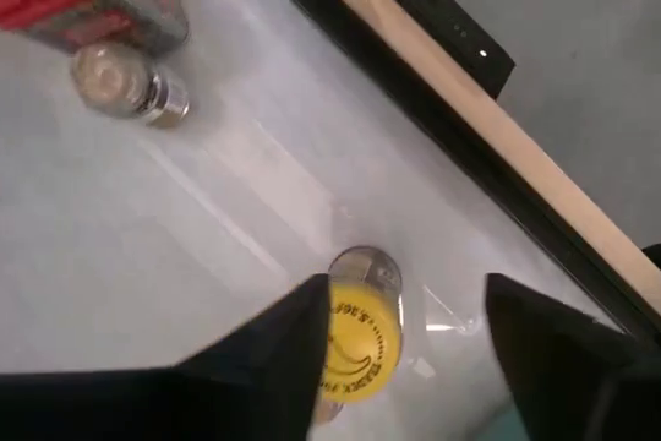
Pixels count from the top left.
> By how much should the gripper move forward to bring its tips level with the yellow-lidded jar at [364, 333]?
approx. 1.6 in
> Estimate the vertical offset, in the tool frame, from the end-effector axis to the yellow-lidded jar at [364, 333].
down by 1.7 in
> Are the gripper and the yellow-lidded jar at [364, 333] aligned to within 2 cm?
no
